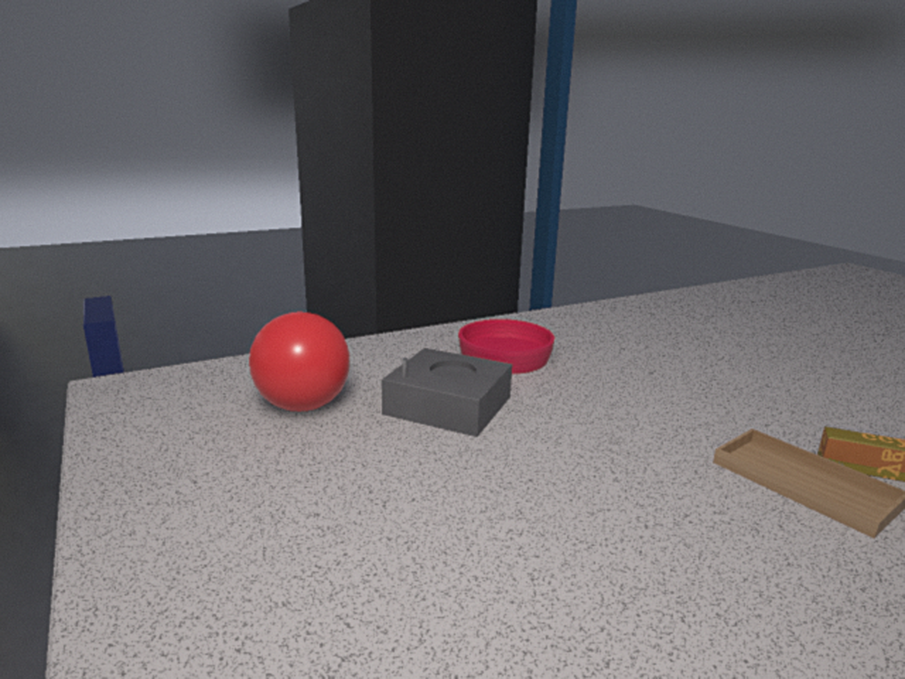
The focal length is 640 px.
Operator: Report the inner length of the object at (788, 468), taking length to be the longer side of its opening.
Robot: 0.089 meters
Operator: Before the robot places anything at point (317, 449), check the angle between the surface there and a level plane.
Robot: 0 deg
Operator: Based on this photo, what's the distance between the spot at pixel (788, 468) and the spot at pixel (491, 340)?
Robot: 0.269 meters
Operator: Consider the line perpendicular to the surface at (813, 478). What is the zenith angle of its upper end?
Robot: 0 deg
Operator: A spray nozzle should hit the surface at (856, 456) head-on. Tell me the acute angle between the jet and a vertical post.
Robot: 90 deg
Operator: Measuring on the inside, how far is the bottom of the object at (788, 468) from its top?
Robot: 0.008 meters
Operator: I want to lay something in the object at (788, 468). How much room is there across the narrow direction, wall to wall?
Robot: 0.041 meters
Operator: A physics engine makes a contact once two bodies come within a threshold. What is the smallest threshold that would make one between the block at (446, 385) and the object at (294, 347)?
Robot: 0.025 meters
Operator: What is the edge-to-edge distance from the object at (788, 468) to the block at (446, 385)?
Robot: 0.146 meters
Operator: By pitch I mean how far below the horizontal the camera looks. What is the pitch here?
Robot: 21 deg
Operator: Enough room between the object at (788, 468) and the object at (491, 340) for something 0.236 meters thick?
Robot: No
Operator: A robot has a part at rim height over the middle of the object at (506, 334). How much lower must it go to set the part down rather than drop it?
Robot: 0.016 meters
